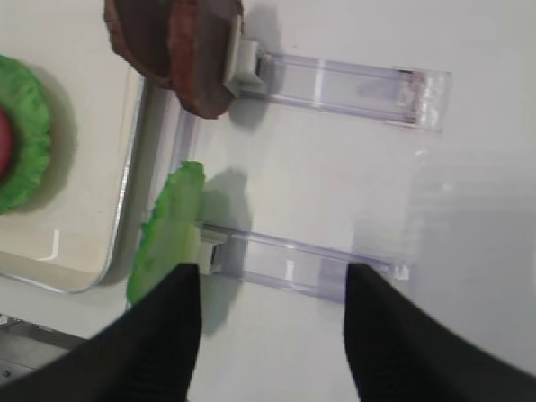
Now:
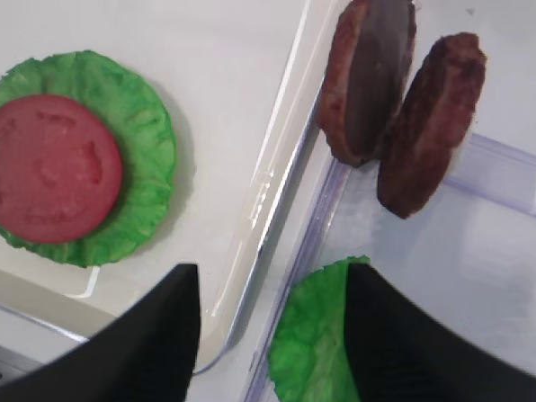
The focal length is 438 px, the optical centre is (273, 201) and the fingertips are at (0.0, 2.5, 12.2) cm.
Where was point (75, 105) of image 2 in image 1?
out of view
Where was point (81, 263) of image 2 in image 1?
out of view
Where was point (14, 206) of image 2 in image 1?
out of view
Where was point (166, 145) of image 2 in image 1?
[42, 107]
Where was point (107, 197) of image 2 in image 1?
out of view
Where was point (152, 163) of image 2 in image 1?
[33, 123]
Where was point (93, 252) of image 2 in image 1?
out of view
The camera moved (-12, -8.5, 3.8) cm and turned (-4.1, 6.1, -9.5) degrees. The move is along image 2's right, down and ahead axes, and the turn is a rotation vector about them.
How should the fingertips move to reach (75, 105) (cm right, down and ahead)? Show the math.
Same point in image 1: out of view, so can't triangulate
Depth by eye ≈ 24.2 cm
Right of the camera = (x − centre x) × depth / focal length = (75 − 273) × 24.2 / 438 = -10.9 cm
Down from the camera = (y − centre y) × depth / focal length = (105 − 201) × 24.2 / 438 = -5.3 cm
Offset = (right, down, depth) − fingertips = (-10.9, -5.3, 24.2) − (0.0, 2.5, 12.2) = (-10.9, -7.8, 12.0) cm
Between the fingers? no
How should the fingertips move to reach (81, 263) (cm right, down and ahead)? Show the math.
Same point in image 1: out of view, so can't triangulate
Depth by eye ≈ 25.2 cm
Right of the camera ≈ -10.9 cm
Down from the camera ≈ 3.5 cm
Offset = (right, down, depth) − fingertips = (-10.9, 3.5, 25.2) − (0.0, 2.5, 12.2) = (-10.9, 1.0, 13.0) cm
Between the fingers? no
